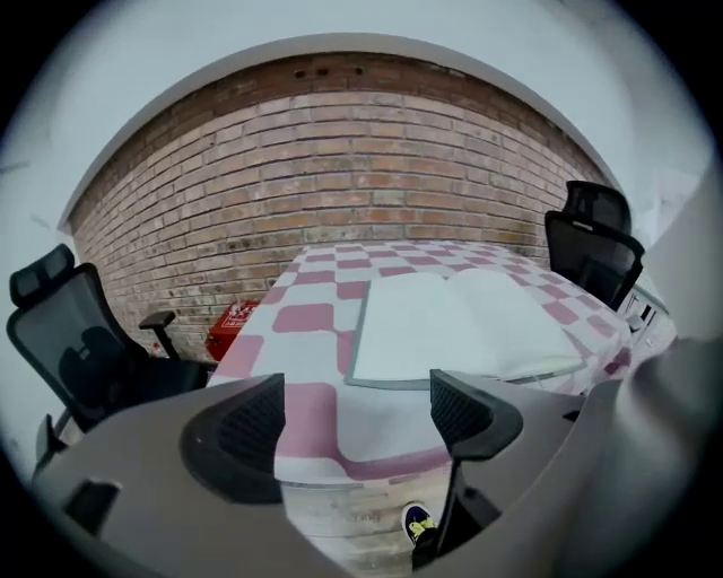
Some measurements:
farther of pixel 327,234 and pixel 397,361: pixel 327,234
farther of pixel 301,443 and pixel 350,255: pixel 350,255
viewer distance to pixel 343,189 (cm): 52.1
camera range to pixel 407,207 (cm): 56.2
pixel 305,242 camera range (cm): 59.2
distance from pixel 301,443 to pixel 343,189 (cm): 62.1
